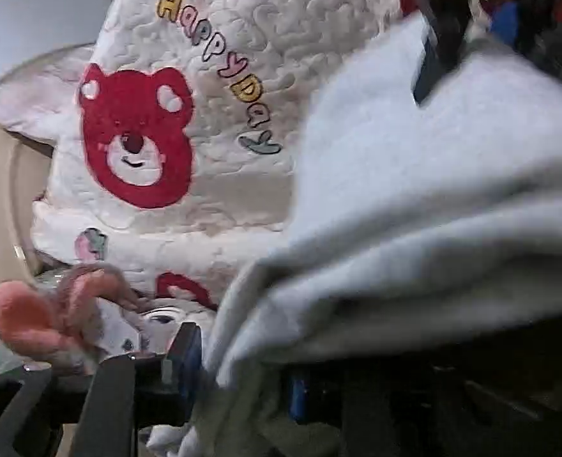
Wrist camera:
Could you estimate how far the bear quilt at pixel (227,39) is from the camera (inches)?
20.7 in
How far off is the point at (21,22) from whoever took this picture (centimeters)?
162.5 cm
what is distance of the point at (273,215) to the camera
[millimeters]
626 mm
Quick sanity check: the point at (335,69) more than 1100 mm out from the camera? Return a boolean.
False
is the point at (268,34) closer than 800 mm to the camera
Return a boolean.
True
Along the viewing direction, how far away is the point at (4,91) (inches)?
47.3 in
